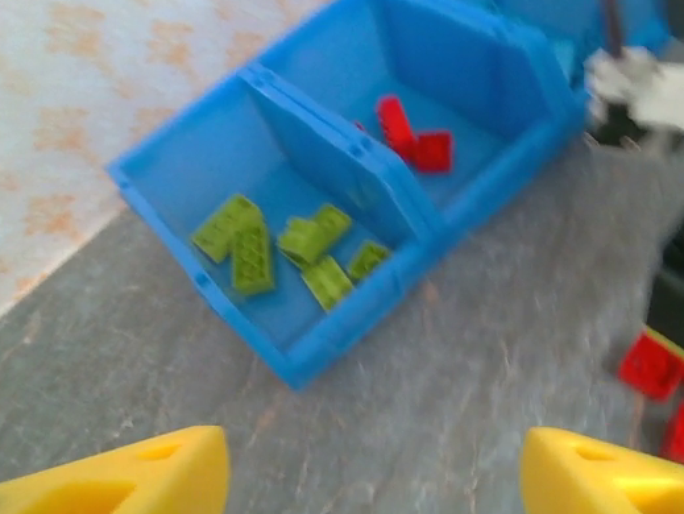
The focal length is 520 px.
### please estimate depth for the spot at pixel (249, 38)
0.621 m.

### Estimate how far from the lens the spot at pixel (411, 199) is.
0.370 m.

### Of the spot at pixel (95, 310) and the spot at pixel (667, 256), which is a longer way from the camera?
The spot at pixel (95, 310).

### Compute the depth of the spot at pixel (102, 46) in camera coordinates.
0.517 m.

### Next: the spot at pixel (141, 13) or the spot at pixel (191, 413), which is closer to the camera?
The spot at pixel (191, 413).

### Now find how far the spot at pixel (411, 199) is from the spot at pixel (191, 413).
0.249 m.

